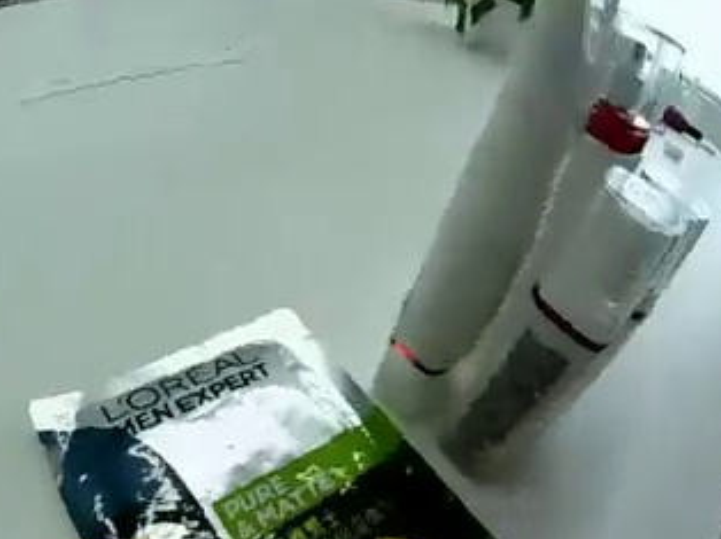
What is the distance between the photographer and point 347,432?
0.173 m

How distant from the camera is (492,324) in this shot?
0.154 metres

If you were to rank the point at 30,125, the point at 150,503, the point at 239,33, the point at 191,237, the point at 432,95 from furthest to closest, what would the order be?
the point at 239,33
the point at 432,95
the point at 30,125
the point at 191,237
the point at 150,503

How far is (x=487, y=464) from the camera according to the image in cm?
17.4

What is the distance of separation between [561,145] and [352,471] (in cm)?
12.5

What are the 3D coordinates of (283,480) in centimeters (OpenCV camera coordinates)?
(-2.4, 7.1, 15.1)

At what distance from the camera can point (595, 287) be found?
0.121m

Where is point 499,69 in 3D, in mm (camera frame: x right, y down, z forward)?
(262, -356, 798)

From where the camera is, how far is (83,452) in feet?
0.449

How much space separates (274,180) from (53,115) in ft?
0.657

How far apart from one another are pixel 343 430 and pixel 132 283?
118 mm

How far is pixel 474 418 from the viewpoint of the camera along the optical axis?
0.539 feet

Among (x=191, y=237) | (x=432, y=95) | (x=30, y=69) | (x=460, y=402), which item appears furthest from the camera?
(x=432, y=95)

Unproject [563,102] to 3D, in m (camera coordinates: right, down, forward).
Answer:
(0.051, -0.041, 0.107)

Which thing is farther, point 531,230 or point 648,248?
point 531,230

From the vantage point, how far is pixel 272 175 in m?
0.308

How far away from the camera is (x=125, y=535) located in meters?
0.121

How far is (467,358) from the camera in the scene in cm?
16.6

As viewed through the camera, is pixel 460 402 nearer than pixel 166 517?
No

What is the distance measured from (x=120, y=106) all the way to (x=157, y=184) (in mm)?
136

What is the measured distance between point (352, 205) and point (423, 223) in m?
0.046

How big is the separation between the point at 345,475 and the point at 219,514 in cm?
4.6

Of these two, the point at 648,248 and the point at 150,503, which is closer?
the point at 648,248
